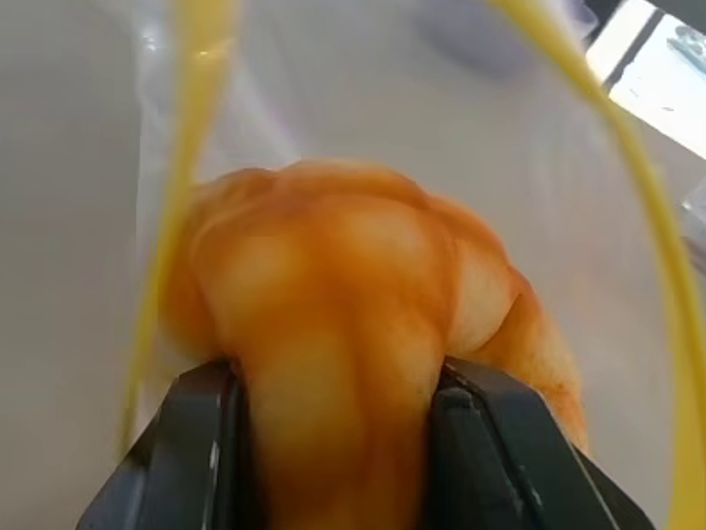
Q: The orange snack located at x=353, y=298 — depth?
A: 7.8 cm
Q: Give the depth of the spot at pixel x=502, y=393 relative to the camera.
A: 7.5 cm
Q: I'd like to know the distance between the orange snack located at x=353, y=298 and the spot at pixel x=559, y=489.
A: 2.8 cm
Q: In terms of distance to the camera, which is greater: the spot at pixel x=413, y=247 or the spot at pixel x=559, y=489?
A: The spot at pixel x=413, y=247
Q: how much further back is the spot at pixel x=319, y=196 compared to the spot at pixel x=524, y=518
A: 2.5 cm
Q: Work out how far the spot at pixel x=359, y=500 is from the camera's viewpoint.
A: 7.0 cm
